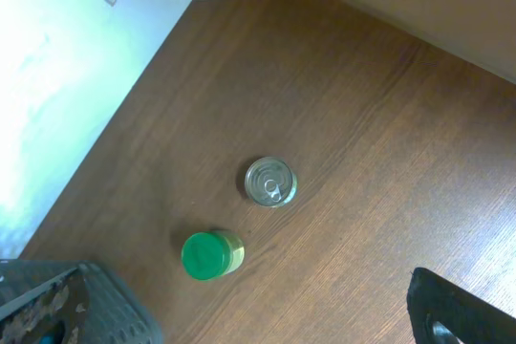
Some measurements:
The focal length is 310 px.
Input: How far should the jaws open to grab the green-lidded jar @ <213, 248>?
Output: 6.1 cm
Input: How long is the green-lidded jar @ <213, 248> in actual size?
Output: 9.5 cm
